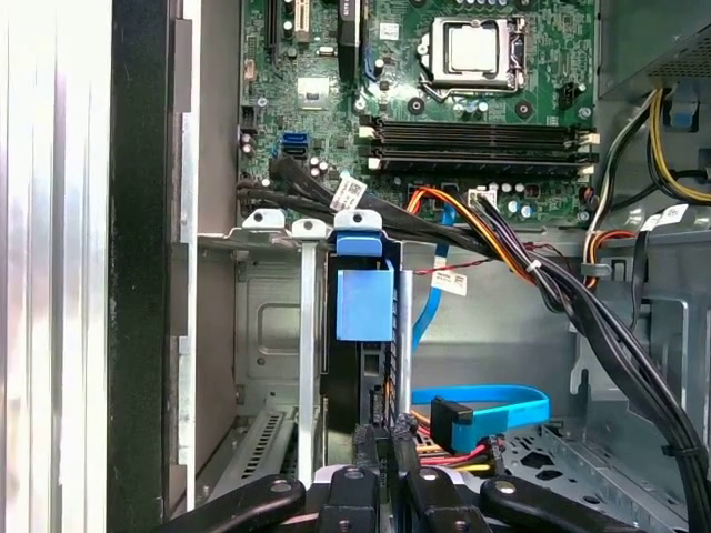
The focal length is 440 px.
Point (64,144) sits 0.314 meters from the camera.
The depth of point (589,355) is 0.262 meters.
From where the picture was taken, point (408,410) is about 0.172 meters away.
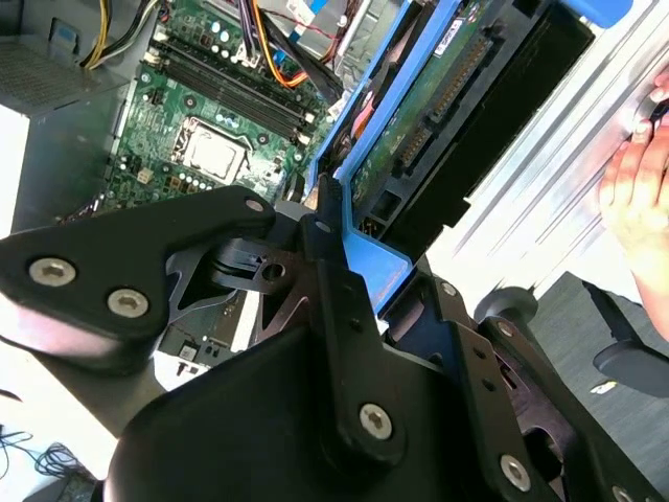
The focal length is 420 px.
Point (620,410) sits 1.952 meters from the camera.
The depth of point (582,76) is 0.396 meters.
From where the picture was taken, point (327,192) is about 0.147 meters away.
